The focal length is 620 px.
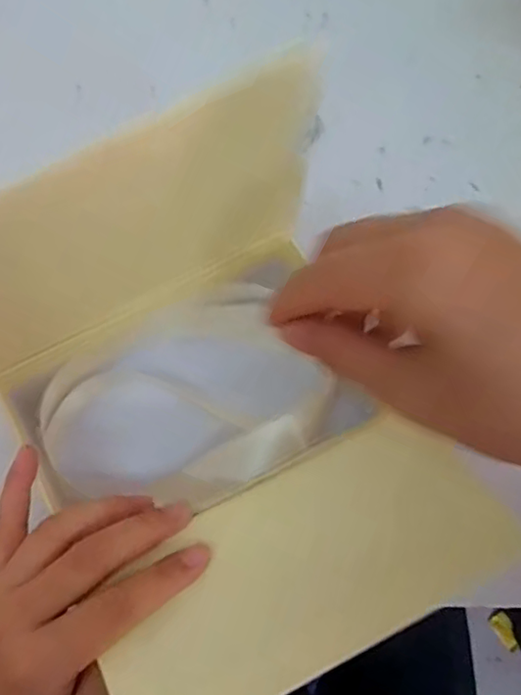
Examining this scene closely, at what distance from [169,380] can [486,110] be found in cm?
25.6

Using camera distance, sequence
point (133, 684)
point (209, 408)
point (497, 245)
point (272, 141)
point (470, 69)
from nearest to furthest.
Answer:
point (497, 245) < point (133, 684) < point (272, 141) < point (209, 408) < point (470, 69)

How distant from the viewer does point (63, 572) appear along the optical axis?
220 millimetres

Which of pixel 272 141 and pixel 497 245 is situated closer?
pixel 497 245

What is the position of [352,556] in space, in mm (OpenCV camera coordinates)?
(33, 80, 230)

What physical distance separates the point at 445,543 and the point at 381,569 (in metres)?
0.02

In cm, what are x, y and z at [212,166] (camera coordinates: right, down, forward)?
(-1.9, -6.5, 23.7)

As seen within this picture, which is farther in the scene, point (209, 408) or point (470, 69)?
point (470, 69)

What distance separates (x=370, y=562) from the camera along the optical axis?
0.23m

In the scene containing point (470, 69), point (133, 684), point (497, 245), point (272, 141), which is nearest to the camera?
point (497, 245)

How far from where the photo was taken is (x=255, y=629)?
222 millimetres

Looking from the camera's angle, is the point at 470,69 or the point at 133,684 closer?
the point at 133,684

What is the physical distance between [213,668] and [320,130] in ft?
1.02

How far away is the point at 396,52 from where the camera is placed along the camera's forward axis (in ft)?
1.39

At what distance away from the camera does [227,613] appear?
0.744 feet

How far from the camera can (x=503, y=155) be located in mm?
399

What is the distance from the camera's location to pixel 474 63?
41.8 centimetres

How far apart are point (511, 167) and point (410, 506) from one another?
249 millimetres

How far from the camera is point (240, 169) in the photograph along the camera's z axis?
0.804ft

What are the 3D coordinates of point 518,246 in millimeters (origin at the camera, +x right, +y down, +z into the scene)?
(66, -25, 172)

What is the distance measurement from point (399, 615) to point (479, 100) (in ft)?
1.05

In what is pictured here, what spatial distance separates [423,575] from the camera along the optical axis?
0.22 meters

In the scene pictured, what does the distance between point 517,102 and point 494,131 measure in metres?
0.03
